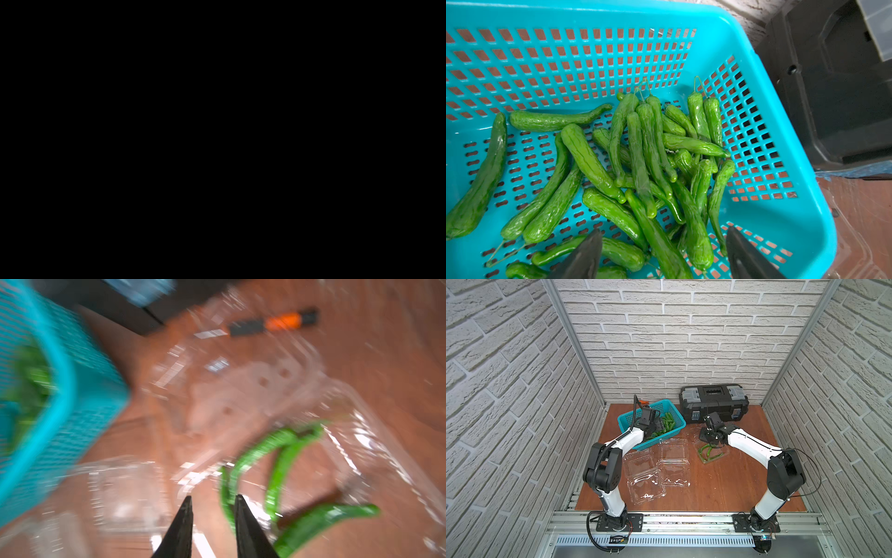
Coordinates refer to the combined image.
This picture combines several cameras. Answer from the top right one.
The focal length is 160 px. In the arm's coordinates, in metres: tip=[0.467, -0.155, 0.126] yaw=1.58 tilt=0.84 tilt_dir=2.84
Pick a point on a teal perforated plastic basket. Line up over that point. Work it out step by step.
Teal perforated plastic basket: at (566, 17)
Where the gripper would land: (649, 219)
Error right in the picture ≈ -0.078 m
Error up in the picture ≈ 0.138 m
Picture right, in the arm's axes = (cos(yaw), sin(yaw)) = (cos(1.58), sin(1.58)) = (-0.009, 1.000)
Picture up, in the arm's axes = (-sin(yaw), cos(yaw)) = (-1.000, -0.009)
Move = error right × picture right + error up × picture up = -0.078 × (-0.009, 1.000) + 0.138 × (-1.000, -0.009) = (-0.137, -0.079) m
Target = tip + move = (0.467, -0.155) + (-0.137, -0.079) = (0.330, -0.234) m
Distance to move = √((-0.137)² + (-0.079)²) = 0.158 m
Lined up to begin with (within 0.02 m)? 0.158 ≥ 0.02, so no
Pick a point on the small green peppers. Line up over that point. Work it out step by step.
Small green peppers: at (638, 157)
Where the gripper would land: (649, 219)
Error right in the picture ≈ -0.010 m
Error up in the picture ≈ 0.055 m
Picture right, in the arm's axes = (cos(yaw), sin(yaw)) = (cos(1.58), sin(1.58)) = (-0.009, 1.000)
Picture up, in the arm's axes = (-sin(yaw), cos(yaw)) = (-1.000, -0.009)
Move = error right × picture right + error up × picture up = -0.010 × (-0.009, 1.000) + 0.055 × (-1.000, -0.009) = (-0.055, -0.010) m
Target = tip + move = (0.467, -0.155) + (-0.055, -0.010) = (0.412, -0.165) m
Distance to move = √((-0.055)² + (-0.010)²) = 0.056 m
Lined up to begin with (within 0.02 m)? 0.056 ≥ 0.02, so no
